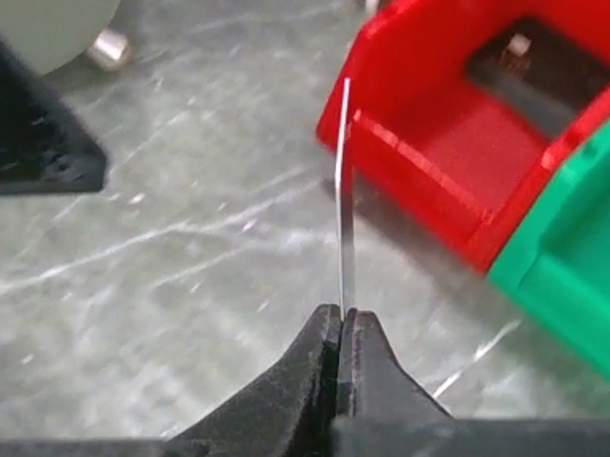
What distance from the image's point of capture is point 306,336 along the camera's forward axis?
0.423 feet

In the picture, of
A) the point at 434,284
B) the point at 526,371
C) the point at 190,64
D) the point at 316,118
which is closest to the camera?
the point at 526,371

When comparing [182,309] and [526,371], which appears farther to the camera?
[182,309]

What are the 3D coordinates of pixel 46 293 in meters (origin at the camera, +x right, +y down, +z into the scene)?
(-0.135, 0.035, 0.380)

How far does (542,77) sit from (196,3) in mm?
232

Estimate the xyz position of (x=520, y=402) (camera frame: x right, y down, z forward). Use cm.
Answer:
(10.4, 8.4, 32.3)

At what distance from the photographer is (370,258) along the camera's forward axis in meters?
0.37

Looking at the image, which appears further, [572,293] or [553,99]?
[553,99]

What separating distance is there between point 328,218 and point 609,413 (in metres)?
0.17

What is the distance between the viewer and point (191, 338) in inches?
14.12

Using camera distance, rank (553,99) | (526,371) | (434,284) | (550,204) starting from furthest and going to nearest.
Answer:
(553,99)
(434,284)
(526,371)
(550,204)

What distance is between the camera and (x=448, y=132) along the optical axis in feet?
1.31

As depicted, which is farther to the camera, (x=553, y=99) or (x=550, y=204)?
(x=553, y=99)

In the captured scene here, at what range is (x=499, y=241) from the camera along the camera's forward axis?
317 mm

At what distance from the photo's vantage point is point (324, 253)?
0.37 m

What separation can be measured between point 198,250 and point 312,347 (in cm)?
26.8

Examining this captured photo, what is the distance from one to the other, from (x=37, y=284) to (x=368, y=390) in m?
0.32

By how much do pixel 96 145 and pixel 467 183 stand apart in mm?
244

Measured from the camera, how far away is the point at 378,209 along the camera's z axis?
38.3 cm

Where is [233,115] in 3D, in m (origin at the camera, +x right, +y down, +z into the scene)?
(-0.042, -0.068, 0.424)

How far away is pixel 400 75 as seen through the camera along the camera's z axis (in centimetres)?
37.7

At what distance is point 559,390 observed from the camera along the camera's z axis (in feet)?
1.06

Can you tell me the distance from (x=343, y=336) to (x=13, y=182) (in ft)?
0.32
